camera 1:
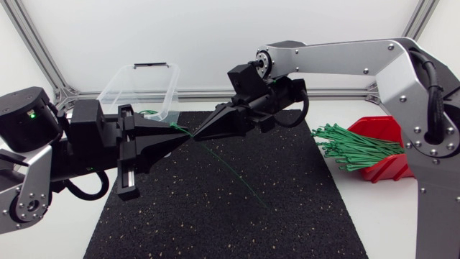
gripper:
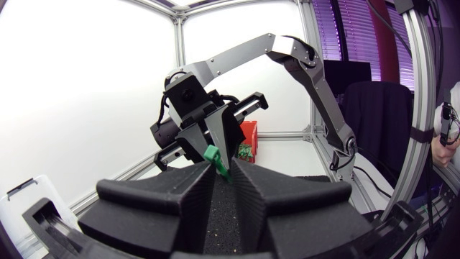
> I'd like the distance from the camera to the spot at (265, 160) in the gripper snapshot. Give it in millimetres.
614 millimeters
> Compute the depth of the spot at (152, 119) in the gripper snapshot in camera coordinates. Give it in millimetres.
713 millimeters
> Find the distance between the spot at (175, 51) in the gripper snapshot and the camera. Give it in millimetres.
879 millimeters
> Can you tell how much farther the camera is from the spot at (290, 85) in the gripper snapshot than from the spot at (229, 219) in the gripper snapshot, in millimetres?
442 millimeters
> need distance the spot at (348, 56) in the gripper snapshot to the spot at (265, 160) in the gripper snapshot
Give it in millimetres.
2479 millimeters
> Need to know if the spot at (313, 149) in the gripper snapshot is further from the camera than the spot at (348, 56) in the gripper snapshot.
no
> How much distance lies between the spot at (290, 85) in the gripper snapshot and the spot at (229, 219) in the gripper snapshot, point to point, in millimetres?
679 millimeters
